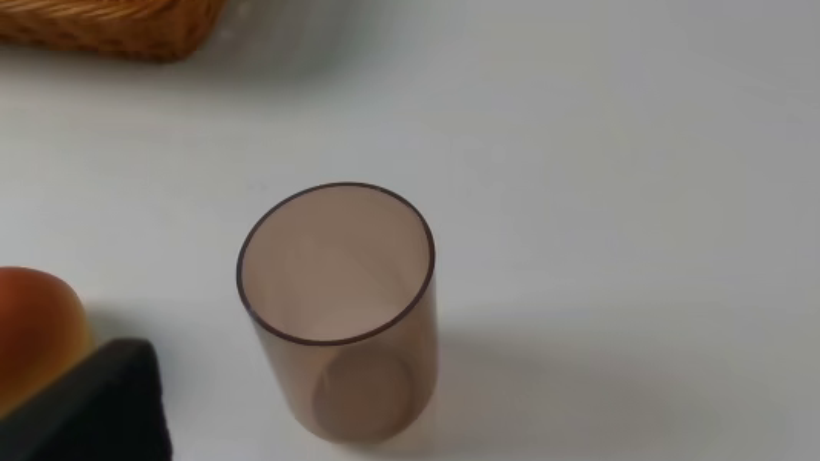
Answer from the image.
**how far till the fingertips are even with the brown cup**
Around 22.9 centimeters to go.

**What lateral offset separates the brown cup from the gripper's fingertips?**
Should be 6.6 centimeters to the left.

